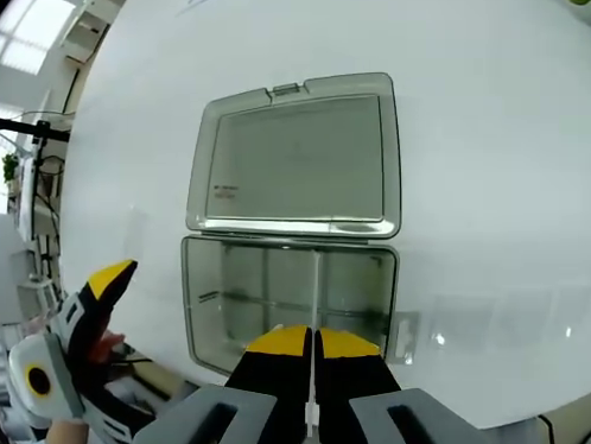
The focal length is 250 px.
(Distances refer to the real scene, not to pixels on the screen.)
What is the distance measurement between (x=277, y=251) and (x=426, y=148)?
0.144 meters

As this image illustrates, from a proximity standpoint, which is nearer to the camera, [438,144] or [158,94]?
[438,144]

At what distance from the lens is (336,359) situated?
83mm

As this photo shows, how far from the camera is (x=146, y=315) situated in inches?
11.08

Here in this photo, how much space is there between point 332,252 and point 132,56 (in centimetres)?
53.0

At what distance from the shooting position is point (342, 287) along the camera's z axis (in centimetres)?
18.6

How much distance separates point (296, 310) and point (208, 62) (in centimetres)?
29.4

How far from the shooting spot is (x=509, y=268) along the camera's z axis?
0.450 ft

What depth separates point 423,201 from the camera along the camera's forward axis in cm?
16.6

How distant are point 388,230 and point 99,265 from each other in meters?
0.457

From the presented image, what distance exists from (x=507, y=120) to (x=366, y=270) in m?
0.172

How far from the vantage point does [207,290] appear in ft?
0.690

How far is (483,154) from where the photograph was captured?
0.147 metres

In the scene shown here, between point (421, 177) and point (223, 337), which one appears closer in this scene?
point (421, 177)

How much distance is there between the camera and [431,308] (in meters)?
0.161

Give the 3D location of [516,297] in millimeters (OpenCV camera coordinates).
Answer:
(171, 61, 133)

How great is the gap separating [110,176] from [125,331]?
0.251 metres

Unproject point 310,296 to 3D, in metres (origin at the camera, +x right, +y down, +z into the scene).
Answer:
(0.011, 0.060, 0.195)

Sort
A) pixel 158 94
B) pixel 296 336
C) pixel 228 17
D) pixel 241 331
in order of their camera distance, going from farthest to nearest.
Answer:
pixel 158 94, pixel 228 17, pixel 241 331, pixel 296 336

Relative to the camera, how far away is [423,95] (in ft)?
0.538

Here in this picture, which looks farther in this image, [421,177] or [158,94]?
[158,94]

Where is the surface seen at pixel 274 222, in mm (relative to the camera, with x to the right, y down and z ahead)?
(-14, 0, 173)

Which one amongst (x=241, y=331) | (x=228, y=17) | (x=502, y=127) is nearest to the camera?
(x=502, y=127)
